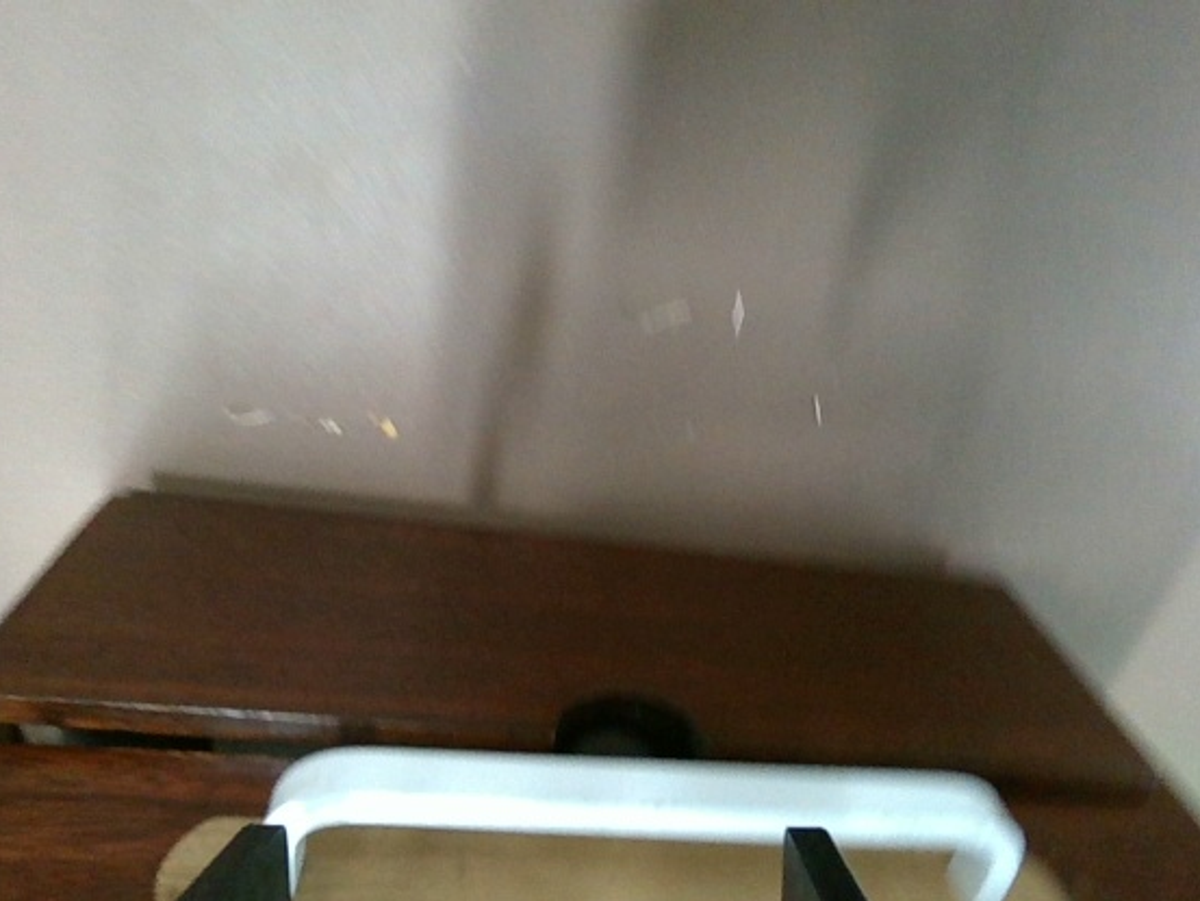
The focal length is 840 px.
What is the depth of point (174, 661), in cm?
21.7
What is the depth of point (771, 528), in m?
0.322
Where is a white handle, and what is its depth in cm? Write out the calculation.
Position in the image: (537, 793)
Edges: (270, 812), (1022, 848)
Apparent span = √((1022 - 270)² + (848 - 812)²) = 753 px
True span ≈ 16.0 cm
Distance = focal length · true span / apparent span = 840 · 16.0 / 753 = 17.8 cm
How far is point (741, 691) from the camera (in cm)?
24.6
